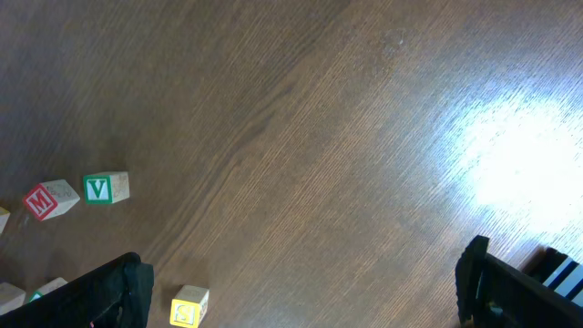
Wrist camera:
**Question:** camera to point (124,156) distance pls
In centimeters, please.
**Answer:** 32.9 centimeters.

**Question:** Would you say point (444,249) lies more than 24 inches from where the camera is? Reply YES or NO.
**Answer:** NO.

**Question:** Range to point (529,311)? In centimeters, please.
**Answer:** 6.4 centimeters.

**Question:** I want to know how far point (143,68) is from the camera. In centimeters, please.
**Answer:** 31.7 centimeters.

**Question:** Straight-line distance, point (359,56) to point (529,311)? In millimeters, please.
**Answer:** 274 millimeters.

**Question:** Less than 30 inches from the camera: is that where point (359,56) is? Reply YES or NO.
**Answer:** YES.

